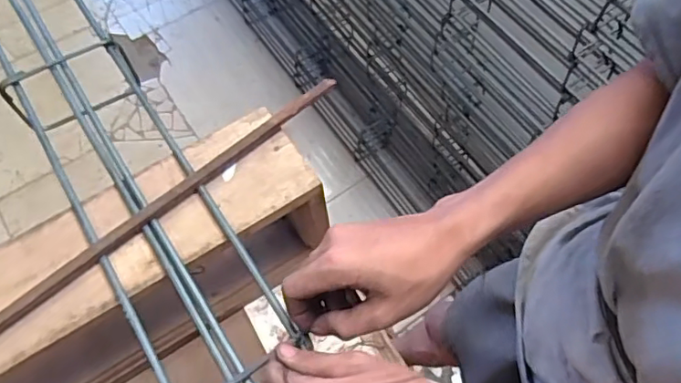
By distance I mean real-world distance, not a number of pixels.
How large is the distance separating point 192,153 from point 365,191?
119.1 cm

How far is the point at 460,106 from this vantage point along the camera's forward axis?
138.2 centimetres

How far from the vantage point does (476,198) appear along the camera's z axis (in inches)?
15.53

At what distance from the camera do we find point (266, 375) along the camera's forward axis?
0.36 meters

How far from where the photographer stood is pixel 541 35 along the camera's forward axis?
1141 millimetres

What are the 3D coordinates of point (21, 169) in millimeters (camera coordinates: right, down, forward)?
(-1013, -72, 1818)

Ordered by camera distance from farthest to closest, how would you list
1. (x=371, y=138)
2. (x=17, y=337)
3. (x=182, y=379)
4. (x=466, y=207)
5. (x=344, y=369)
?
(x=371, y=138), (x=182, y=379), (x=17, y=337), (x=466, y=207), (x=344, y=369)

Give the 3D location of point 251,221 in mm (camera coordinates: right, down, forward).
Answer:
(-74, 25, 470)

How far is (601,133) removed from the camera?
398mm

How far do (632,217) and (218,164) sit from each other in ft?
1.05

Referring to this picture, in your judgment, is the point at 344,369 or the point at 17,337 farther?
the point at 17,337

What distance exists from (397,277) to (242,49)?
179.2 centimetres

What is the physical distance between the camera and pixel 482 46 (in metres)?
1.21

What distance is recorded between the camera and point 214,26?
2080 mm

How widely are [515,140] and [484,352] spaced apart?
0.90 metres

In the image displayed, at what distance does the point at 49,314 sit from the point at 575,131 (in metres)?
0.42

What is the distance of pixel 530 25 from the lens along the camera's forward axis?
44.37 inches

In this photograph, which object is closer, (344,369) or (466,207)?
(344,369)

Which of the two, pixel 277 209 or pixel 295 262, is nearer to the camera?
pixel 277 209

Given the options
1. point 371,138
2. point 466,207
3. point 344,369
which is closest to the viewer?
point 344,369

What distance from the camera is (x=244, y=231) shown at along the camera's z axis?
0.47m

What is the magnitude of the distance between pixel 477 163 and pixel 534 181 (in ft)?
4.05

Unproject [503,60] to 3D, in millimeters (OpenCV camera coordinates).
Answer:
(369, -296, 1235)
